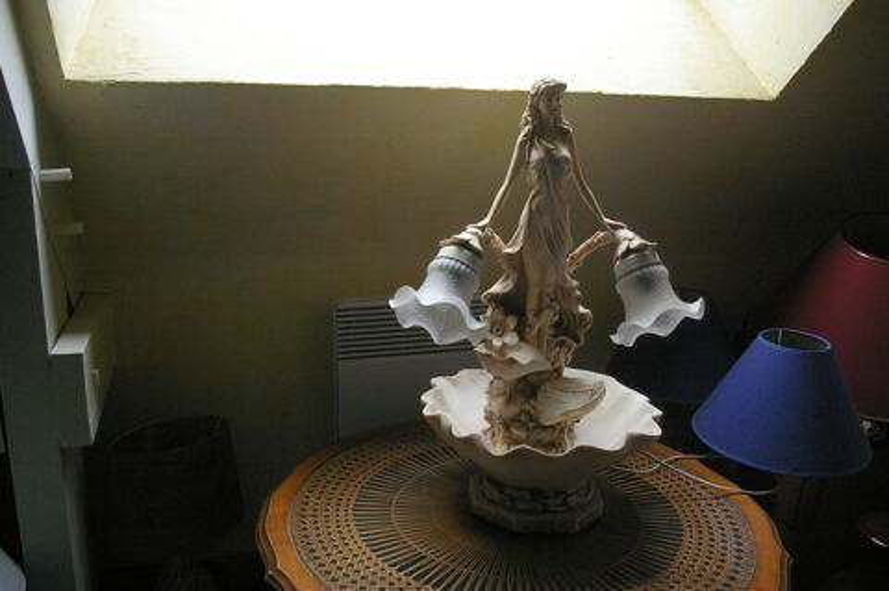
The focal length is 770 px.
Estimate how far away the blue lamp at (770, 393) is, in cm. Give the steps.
Opposite edges: (691, 423), (862, 423)
Physical size ≈ 25.0 cm
Size in pixels = 862 − 691 = 171 px
Depth = focal length × physical size / size in pixels = 770 × 25.0 / 171 = 112.6 cm
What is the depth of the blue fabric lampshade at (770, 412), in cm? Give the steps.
Opposite edges: (691, 419), (861, 420)
Physical size ≈ 24.8 cm
Size in pixels = √((861 − 691)² + (420 − 419)²) = 170 px
Depth = focal length × physical size / size in pixels = 770 × 24.8 / 170 = 112.3 cm
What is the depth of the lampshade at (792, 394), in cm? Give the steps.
Opposite edges: (691, 420), (861, 420)
Physical size ≈ 24.8 cm
Size in pixels = 861 − 691 = 170 px
Depth = focal length × physical size / size in pixels = 770 × 24.8 / 170 = 112.3 cm
